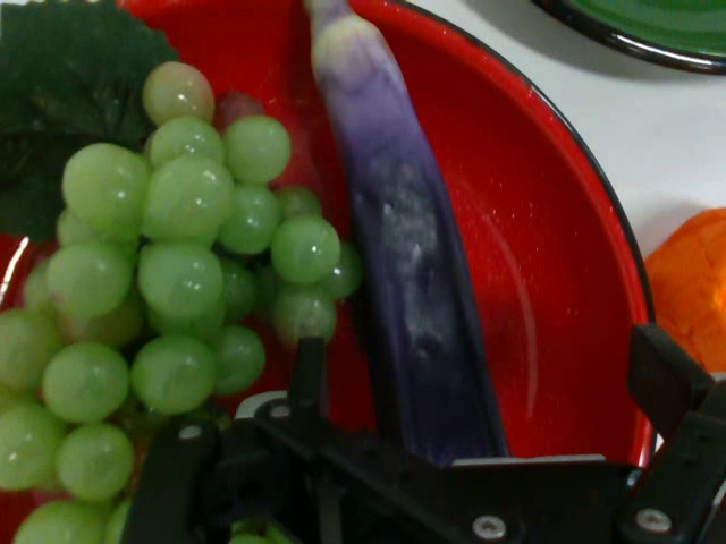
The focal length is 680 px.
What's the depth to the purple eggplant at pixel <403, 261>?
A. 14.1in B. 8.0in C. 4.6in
B
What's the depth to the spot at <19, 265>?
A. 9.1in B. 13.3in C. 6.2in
A
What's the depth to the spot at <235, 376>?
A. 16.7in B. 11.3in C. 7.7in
C
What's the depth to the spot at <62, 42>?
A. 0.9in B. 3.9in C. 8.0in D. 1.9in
C
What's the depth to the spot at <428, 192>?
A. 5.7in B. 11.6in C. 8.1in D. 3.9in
C
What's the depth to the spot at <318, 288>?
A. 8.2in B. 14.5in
A
